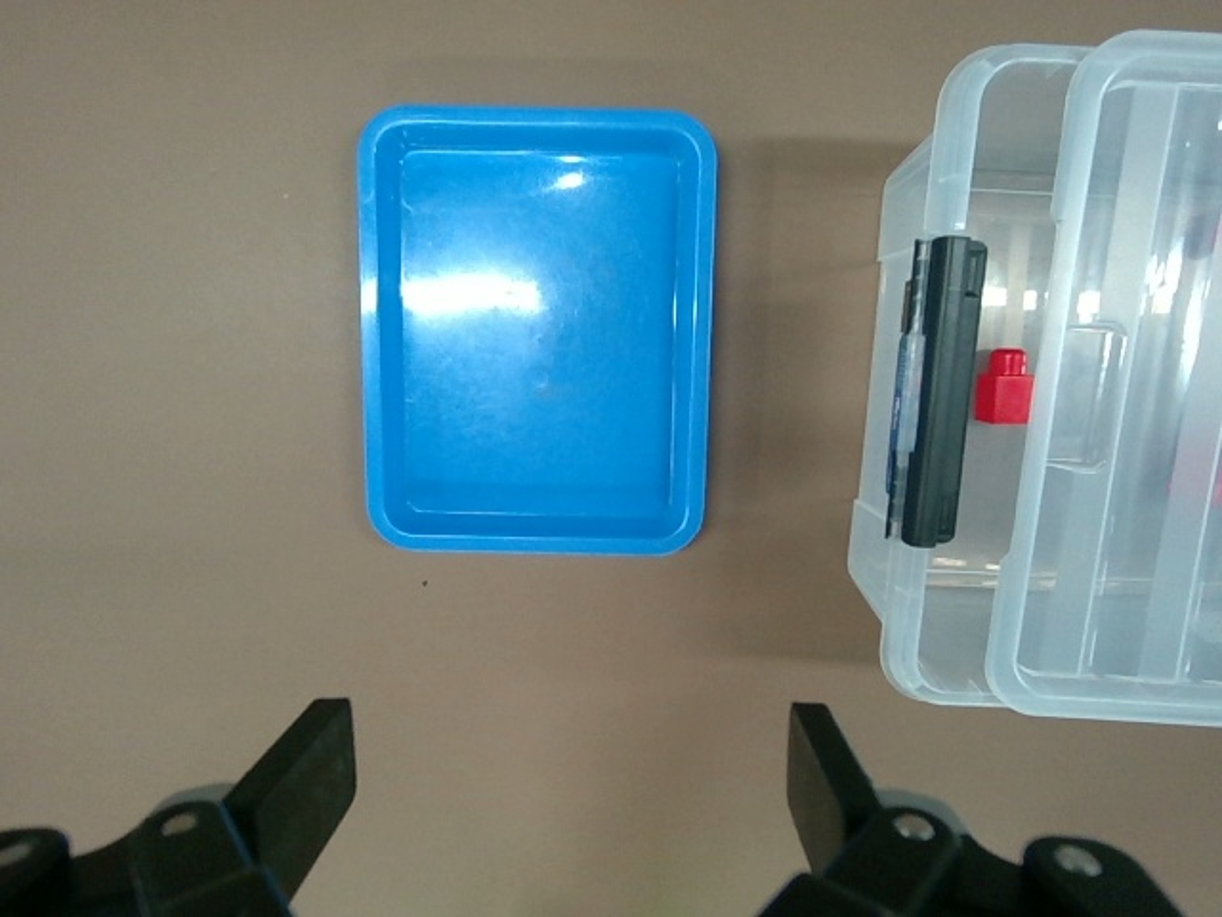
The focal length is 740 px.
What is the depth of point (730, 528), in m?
0.611
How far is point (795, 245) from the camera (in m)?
0.576
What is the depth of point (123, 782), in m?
0.644
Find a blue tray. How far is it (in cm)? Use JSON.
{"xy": [537, 239], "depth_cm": 57.4}
